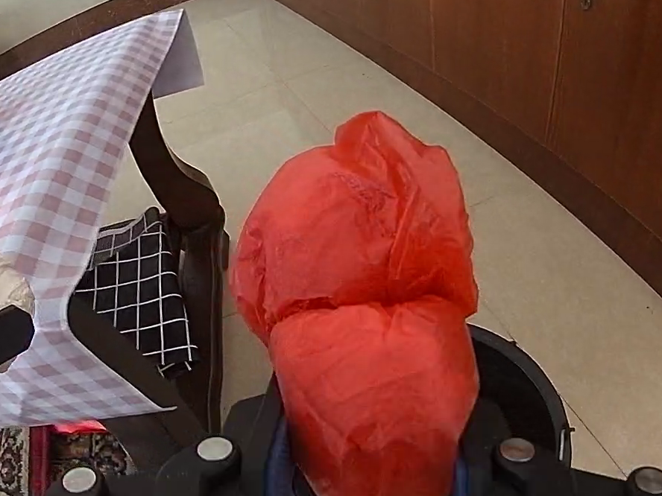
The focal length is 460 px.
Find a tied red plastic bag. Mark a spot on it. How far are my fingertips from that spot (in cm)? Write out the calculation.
Where the fingertips would meet: at (365, 370), depth ≈ 12.9 cm
Tied red plastic bag: at (354, 283), depth ≈ 9.9 cm
Forward = object depth - fingertip depth = 9.9 - 12.9 = -3.0 cm
Right of the fingertips ≈ -0.3 cm
Down from the fingertips ≈ -2.8 cm
Straight-line distance = √(forward² + right² + down²) = √((-3.0)² + (-0.3)² + (-2.8)²) = 4.1 cm
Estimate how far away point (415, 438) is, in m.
0.084
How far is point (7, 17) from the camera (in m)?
1.849
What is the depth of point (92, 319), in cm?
29.8
